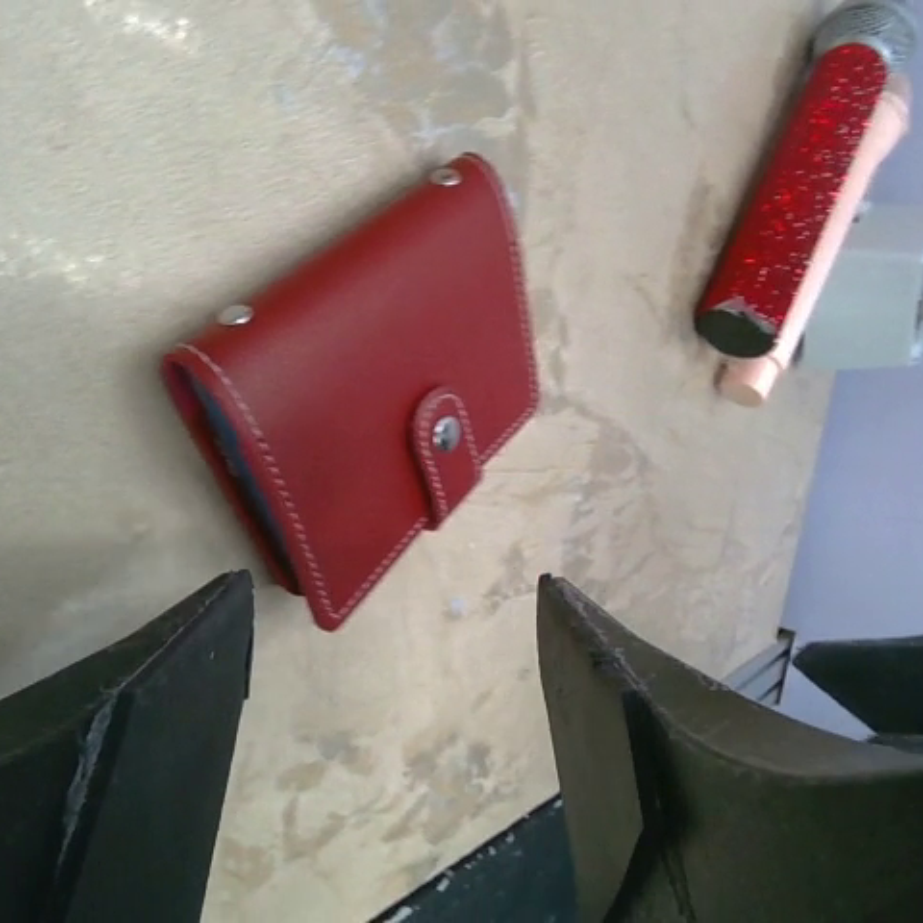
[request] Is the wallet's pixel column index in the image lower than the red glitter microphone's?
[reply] yes
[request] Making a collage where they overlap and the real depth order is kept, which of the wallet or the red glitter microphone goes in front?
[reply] the wallet
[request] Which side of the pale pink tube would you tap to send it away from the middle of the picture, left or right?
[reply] left
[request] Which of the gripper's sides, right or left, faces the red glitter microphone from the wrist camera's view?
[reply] right
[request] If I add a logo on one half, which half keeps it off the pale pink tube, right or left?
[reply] left
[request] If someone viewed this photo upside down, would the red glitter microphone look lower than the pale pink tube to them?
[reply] yes
